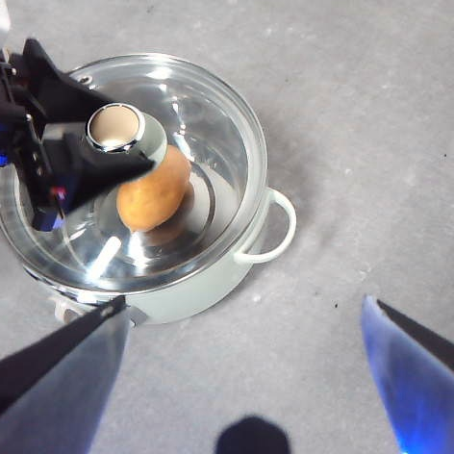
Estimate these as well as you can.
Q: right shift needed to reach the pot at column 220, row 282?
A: No.
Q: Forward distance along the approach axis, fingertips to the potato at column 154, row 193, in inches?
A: Approx. 10.8 inches.
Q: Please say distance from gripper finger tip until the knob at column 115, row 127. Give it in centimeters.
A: Approx. 24.1 centimeters.
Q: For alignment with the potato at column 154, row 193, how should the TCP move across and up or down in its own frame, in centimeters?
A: Left by 8.6 centimeters, down by 5.0 centimeters.
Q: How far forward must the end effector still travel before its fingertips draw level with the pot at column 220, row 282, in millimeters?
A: Approx. 235 millimeters.
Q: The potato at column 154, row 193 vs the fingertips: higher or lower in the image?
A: Higher.
